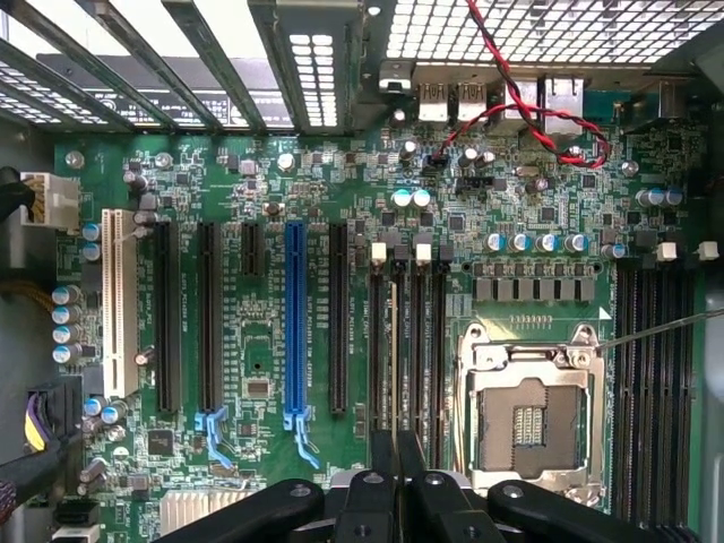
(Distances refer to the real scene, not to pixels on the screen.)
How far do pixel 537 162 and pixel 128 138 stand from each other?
0.659 ft

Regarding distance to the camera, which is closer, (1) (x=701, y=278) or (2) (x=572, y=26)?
(2) (x=572, y=26)

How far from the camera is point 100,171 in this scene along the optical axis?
0.696 ft

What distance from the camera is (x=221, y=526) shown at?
0.259ft

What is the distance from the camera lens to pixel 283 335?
21.9 cm

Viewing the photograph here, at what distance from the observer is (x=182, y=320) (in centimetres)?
21.6

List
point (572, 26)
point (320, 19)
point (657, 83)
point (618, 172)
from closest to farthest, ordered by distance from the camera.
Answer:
point (320, 19) → point (572, 26) → point (657, 83) → point (618, 172)

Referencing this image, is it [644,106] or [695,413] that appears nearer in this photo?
[644,106]

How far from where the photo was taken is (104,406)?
0.694ft

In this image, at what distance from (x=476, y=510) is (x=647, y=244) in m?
0.19

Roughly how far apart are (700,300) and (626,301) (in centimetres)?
4.3

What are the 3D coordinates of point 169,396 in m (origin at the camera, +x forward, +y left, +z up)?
(0.207, 0.090, -0.056)

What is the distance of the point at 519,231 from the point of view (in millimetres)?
222

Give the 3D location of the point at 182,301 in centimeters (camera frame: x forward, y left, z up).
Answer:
(21.6, 8.7, -1.2)

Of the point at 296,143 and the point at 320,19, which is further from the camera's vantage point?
the point at 296,143

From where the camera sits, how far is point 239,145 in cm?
21.6

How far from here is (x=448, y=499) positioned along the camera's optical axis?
0.09 meters

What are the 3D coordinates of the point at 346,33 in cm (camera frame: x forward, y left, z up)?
(12.0, 0.4, 6.6)

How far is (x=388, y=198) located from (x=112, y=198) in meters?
0.13

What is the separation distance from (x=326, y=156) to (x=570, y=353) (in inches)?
6.12

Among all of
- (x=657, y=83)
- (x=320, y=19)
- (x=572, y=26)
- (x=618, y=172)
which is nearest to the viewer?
(x=320, y=19)

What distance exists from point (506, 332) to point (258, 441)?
0.443ft

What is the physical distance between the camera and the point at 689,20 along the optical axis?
0.15 metres
